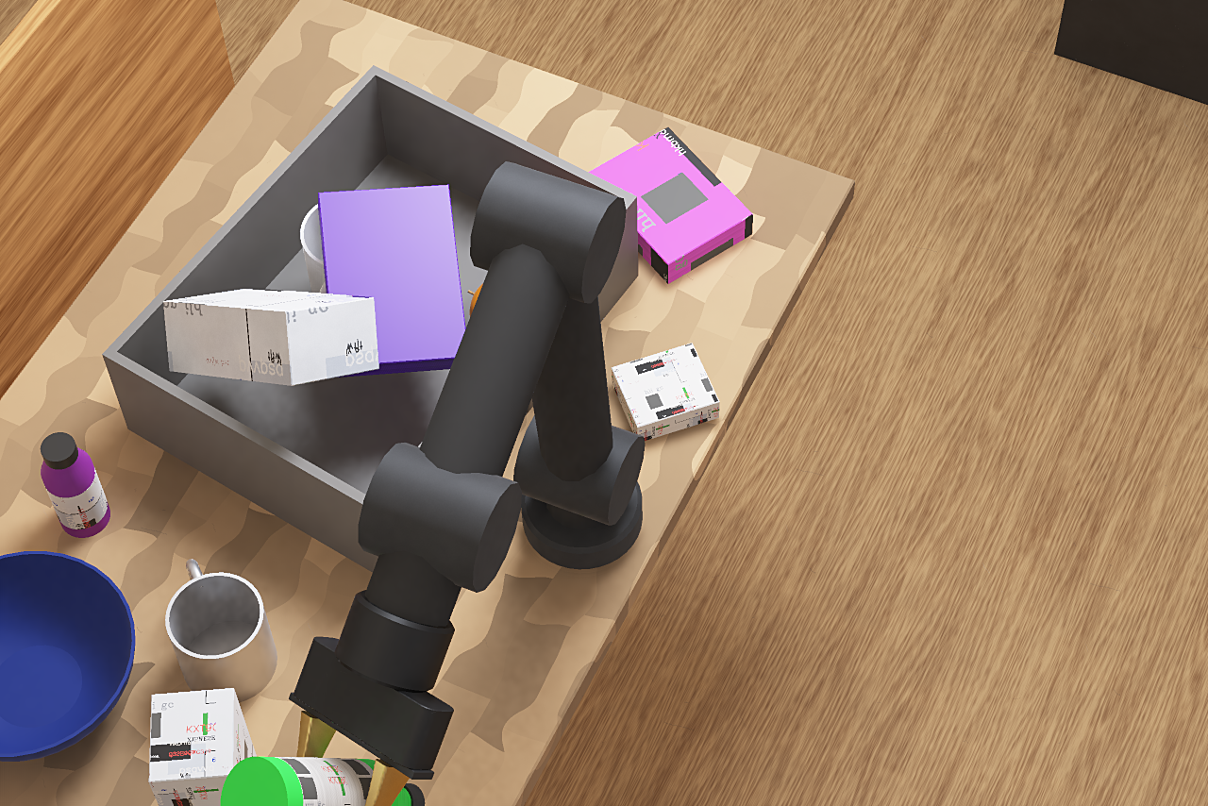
Need to know how much deeper the point at column 677, row 105 is than the bottle at pixel column 74, row 486. Give it in m. Digits only. 1.27
Tell me how far into the scene the mug at pixel column 221, row 633 sits, measured from the camera. Give it in m. Digits only. 2.05
Give me the depth of the box at pixel column 677, row 205. Give it in m. Digits only. 2.26
What is the depth value of the point at column 364, row 426 in m? Digits only. 2.16
From this vantage point, how far off is the point at column 497, row 727 in m? Digits only. 1.99
Quick one: depth of the point at column 716, row 395 in m? Digits only. 2.14
